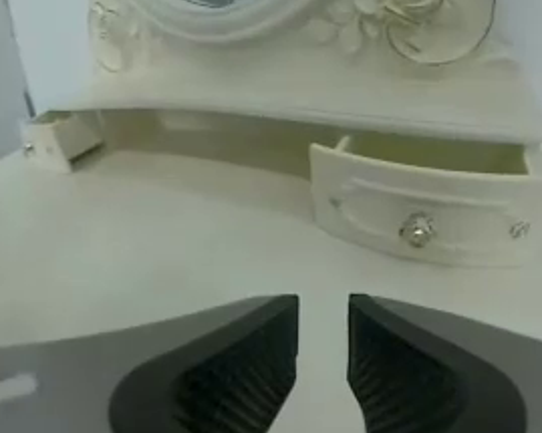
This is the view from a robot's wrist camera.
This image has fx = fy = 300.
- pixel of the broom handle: Not visible.
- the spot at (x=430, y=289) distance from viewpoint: 204 mm.
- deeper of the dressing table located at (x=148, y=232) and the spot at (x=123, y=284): The dressing table located at (x=148, y=232).
